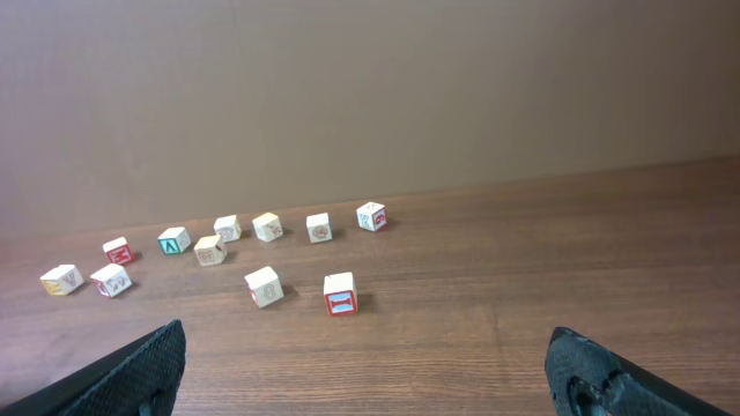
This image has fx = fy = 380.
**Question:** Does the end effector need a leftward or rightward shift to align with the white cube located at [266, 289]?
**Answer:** left

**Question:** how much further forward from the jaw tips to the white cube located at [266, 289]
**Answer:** 26.4 cm

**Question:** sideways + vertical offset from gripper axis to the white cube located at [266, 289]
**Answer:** 11.1 cm left, 18.2 cm down

